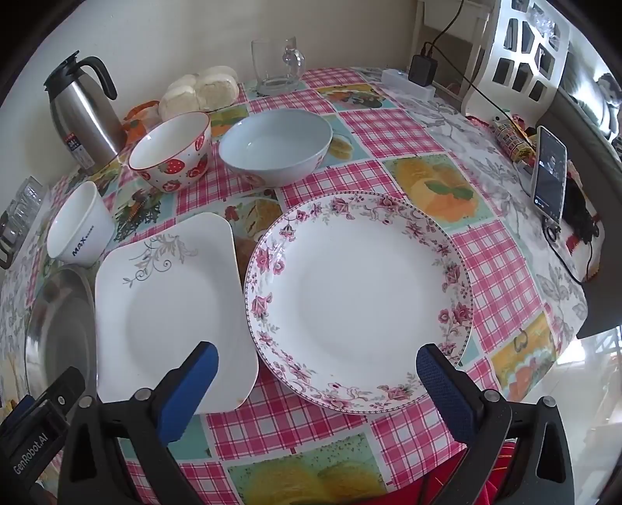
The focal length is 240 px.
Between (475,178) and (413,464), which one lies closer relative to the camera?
(413,464)

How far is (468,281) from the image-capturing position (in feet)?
0.561

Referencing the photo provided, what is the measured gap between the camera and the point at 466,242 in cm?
22.0

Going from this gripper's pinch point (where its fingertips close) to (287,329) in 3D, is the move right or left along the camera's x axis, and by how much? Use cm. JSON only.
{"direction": "left", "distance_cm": 2.2}

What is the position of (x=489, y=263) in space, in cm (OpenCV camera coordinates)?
(18.9, -1.1, 21.0)

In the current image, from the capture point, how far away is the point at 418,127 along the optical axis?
0.305 meters

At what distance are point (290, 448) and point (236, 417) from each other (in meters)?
0.049

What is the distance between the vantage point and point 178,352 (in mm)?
173

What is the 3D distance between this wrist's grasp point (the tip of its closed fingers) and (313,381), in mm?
49

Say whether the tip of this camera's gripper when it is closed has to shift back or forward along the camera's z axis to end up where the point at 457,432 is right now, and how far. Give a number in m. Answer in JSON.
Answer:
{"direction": "back", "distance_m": 0.069}

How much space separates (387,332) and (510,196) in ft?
0.953

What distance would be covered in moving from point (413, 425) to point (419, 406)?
1.7cm

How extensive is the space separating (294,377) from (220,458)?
10.3cm

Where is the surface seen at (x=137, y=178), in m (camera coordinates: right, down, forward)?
(-0.273, -0.147, 0.272)

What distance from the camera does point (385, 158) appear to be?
0.268 m

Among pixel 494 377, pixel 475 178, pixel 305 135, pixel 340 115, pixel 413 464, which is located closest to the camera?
pixel 413 464

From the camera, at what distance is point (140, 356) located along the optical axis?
0.555ft

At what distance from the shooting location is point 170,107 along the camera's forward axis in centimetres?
28.0

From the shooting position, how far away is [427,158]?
27.1 cm

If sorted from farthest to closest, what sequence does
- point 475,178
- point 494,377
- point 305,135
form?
point 475,178 > point 305,135 > point 494,377

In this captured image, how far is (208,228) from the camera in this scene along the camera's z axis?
19.5cm

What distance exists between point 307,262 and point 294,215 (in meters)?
0.042

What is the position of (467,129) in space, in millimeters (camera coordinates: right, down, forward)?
(286, -271, 320)

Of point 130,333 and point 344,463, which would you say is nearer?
point 344,463

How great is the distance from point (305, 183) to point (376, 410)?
0.748ft

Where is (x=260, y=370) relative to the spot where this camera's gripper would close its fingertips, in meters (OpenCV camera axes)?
(-0.044, 0.039, 0.045)

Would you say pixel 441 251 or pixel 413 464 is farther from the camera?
pixel 441 251
